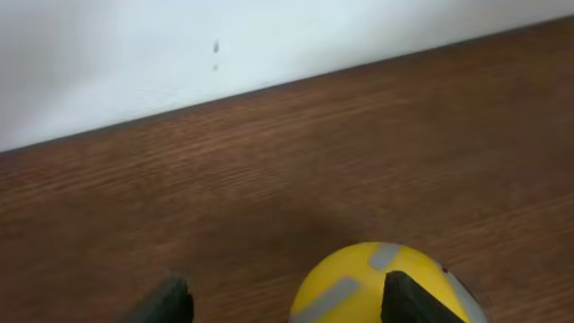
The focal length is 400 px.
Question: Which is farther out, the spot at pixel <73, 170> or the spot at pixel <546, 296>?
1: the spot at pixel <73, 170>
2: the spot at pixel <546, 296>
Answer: 1

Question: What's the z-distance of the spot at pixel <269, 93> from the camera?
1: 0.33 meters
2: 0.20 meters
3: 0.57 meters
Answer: 2

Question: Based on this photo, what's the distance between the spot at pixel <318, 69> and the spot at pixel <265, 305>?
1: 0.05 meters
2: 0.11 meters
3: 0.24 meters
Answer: 2

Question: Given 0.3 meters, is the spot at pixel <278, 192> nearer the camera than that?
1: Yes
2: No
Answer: 1

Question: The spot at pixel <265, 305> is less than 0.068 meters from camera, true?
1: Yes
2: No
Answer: 2

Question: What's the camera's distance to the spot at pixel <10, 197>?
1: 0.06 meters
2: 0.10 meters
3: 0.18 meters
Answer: 3

